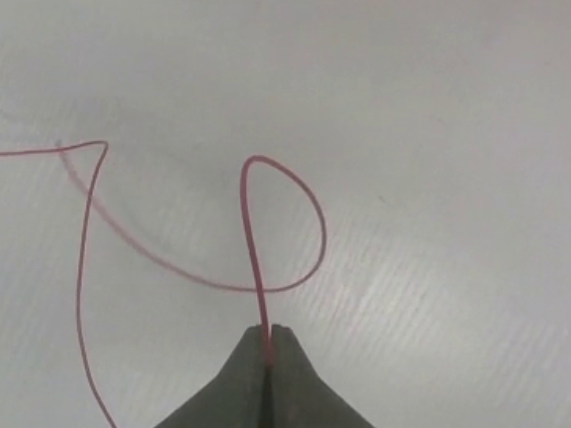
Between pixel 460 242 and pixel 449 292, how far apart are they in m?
0.02

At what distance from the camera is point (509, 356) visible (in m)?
0.29

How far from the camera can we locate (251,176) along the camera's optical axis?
0.28 metres

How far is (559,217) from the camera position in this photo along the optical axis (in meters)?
0.29

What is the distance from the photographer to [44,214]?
10.75 inches

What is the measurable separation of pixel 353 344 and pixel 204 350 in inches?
2.72

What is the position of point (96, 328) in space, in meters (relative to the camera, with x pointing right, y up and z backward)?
(-0.086, -0.052, -0.274)

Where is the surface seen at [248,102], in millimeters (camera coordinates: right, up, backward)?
(-17, 49, -280)

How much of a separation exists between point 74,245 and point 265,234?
3.41 inches

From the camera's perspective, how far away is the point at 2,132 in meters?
0.27

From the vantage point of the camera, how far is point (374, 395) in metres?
0.28

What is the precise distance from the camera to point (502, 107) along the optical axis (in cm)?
28.8

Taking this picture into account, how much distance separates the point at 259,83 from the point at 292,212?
0.06 metres

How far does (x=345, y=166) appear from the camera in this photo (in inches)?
11.12

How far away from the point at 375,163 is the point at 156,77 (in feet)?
0.35

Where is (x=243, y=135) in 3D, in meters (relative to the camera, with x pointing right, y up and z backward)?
(-0.019, 0.035, -0.279)

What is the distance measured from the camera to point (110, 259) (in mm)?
275

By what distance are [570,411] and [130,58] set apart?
0.861ft
